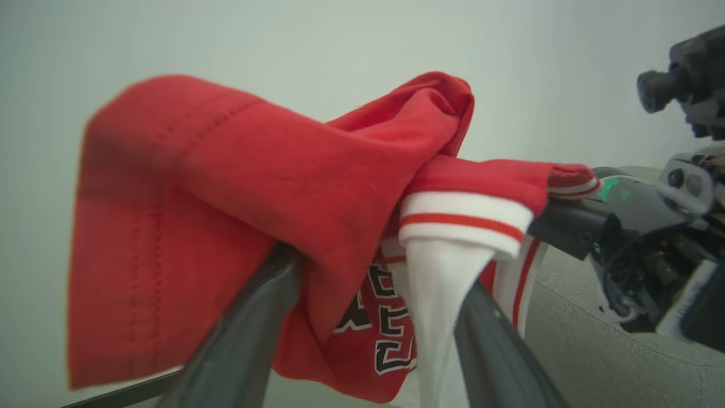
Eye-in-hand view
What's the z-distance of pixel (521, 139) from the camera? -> 0.76 m
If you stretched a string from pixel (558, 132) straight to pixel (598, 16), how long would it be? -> 0.31 m
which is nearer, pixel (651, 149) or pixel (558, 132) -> pixel (558, 132)
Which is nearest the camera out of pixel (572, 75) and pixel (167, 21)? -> pixel (167, 21)
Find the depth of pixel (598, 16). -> 0.68 m
